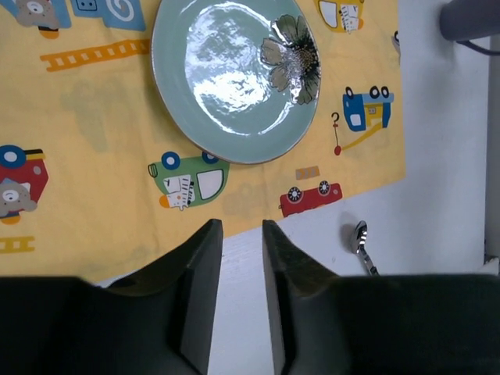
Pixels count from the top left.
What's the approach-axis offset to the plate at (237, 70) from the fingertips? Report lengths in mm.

Estimated 220 millimetres.

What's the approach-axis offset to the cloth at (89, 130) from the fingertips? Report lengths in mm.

Estimated 123 millimetres.

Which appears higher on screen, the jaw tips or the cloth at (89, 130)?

The cloth at (89, 130) is higher in the image.

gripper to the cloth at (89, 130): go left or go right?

That's left.

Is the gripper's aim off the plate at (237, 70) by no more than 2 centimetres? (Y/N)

N

